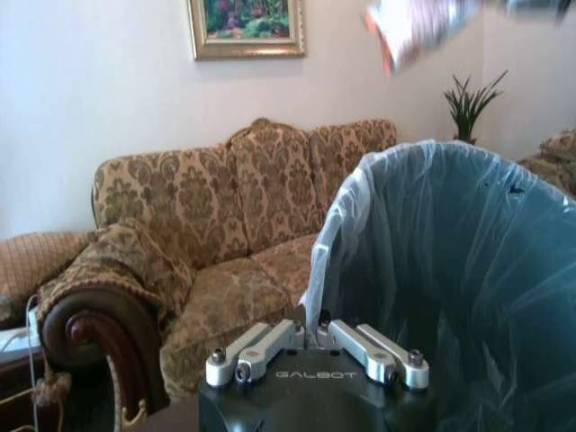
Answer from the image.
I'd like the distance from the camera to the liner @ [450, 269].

Estimated at 11.1 in.

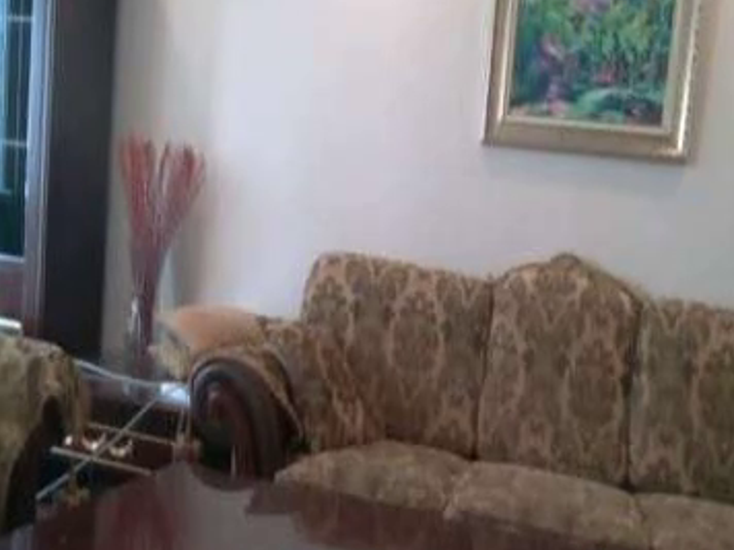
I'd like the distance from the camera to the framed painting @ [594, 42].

Estimated at 104.5 in.

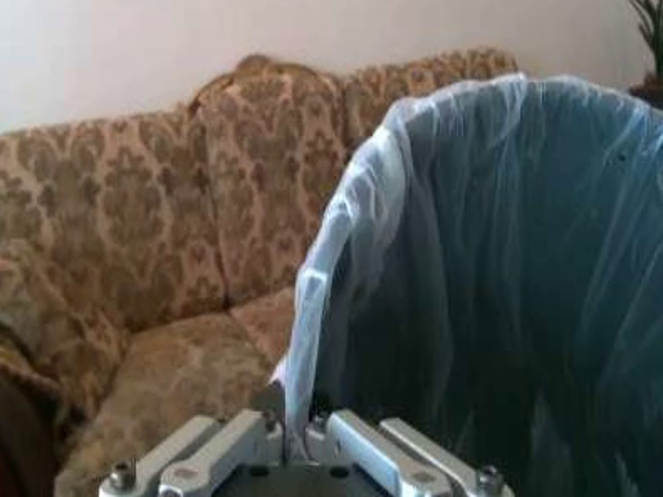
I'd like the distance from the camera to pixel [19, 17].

Estimated at 66.3 in.

